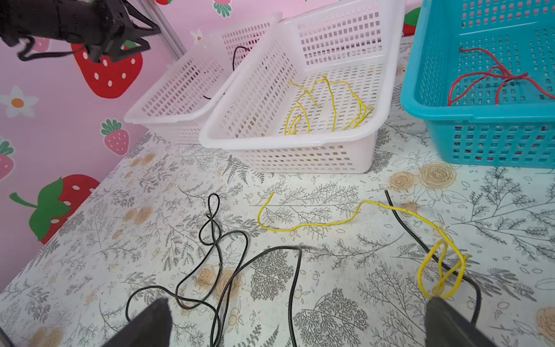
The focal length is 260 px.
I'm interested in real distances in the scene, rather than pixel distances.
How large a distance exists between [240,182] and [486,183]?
13.42 inches

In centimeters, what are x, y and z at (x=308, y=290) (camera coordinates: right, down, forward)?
(3.5, 11.9, 28.5)

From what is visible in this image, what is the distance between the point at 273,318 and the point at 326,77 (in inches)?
16.60

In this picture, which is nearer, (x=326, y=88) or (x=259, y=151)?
(x=259, y=151)

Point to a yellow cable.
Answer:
[313,225]

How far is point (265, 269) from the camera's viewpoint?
1.070 feet

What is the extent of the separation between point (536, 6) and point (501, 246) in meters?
0.378

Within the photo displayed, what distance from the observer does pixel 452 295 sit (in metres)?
0.224

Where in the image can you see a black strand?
(410, 231)

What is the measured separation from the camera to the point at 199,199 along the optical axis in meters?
0.467

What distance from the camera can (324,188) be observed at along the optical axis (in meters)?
0.361

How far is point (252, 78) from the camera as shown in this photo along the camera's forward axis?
18.34 inches

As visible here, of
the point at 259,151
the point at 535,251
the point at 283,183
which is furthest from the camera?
the point at 283,183

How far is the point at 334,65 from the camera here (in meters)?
0.532

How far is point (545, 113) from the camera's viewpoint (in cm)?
17.6

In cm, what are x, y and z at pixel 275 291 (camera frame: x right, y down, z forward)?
(-0.1, 12.6, 30.1)

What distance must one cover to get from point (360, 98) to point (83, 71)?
2.236 feet

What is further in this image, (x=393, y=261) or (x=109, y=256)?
(x=109, y=256)

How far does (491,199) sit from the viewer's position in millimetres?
255
